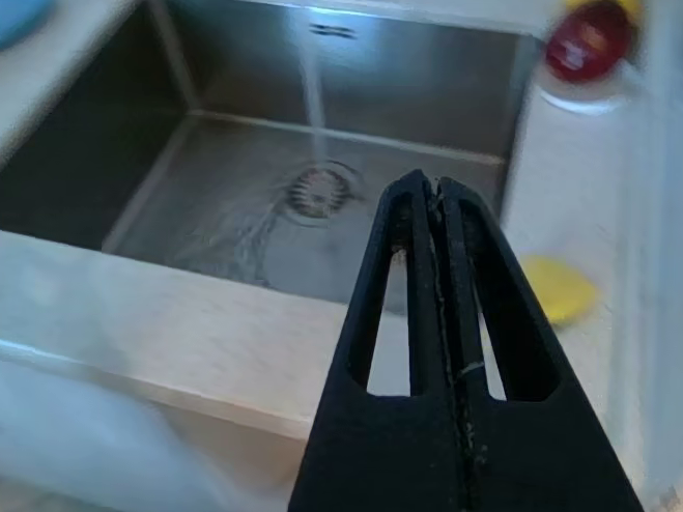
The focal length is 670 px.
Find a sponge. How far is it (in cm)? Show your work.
Position in the image: (559, 289)
Edges: (548, 257), (581, 321)
Apparent size = √((581 − 548)² + (321 − 257)²) = 72 px
True size ≈ 6.1 cm
Depth = focal length × true size ÷ apparent size = 670 × 6.1 ÷ 72 = 56.8 cm
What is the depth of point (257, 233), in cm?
88.1
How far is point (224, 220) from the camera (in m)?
0.90
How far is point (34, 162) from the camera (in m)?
0.74
